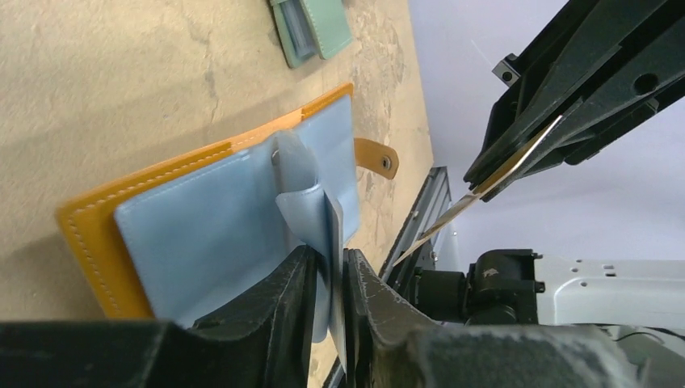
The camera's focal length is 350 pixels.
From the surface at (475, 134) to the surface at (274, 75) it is 0.477 m.
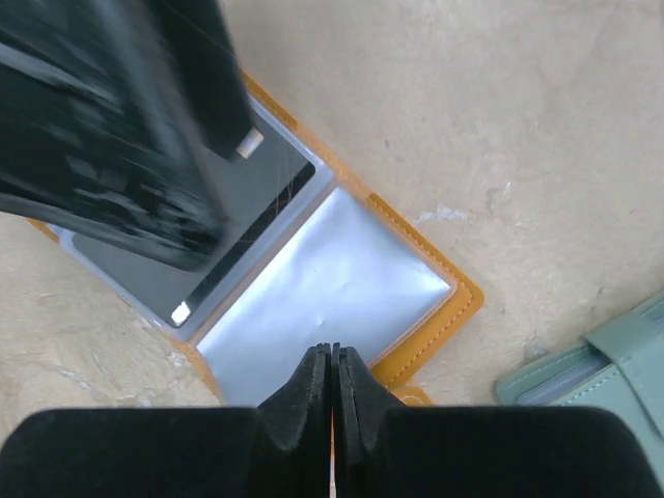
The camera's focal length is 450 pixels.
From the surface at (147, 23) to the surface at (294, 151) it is 0.112 m.
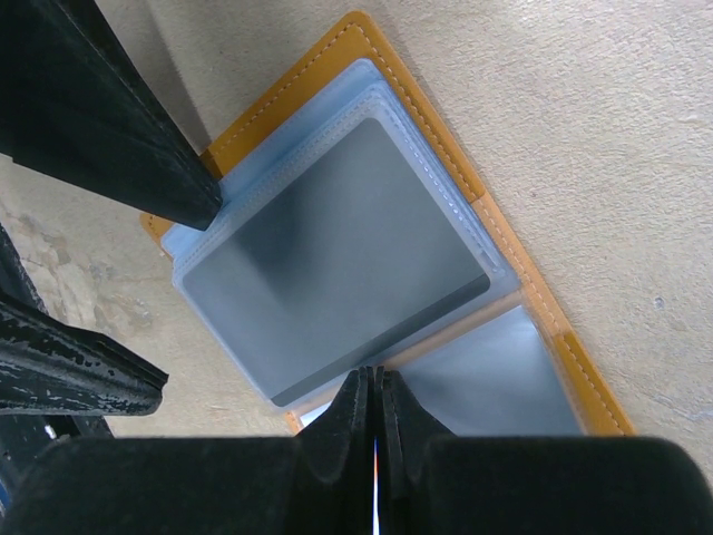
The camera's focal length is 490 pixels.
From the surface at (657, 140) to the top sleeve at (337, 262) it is 0.088 m.
